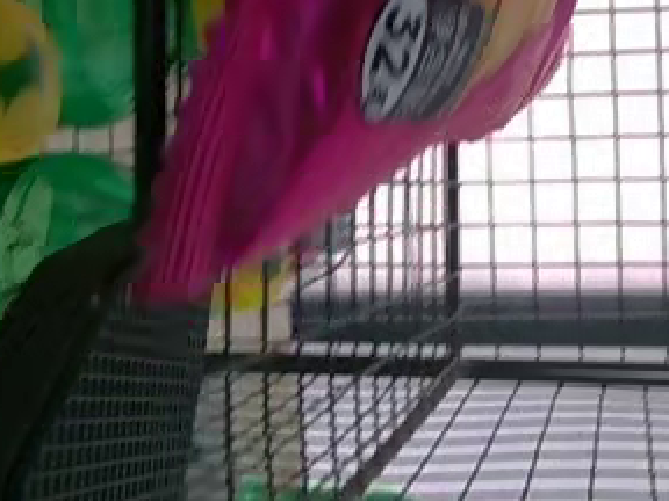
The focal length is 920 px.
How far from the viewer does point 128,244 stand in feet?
0.269

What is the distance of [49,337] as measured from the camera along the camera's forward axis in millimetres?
72

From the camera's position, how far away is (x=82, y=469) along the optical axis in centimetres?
7.1

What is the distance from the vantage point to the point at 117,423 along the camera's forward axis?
0.247 feet

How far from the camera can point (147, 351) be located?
0.257 feet

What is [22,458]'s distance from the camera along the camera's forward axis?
65 millimetres

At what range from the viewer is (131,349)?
0.250 feet

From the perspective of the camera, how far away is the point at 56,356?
0.071m
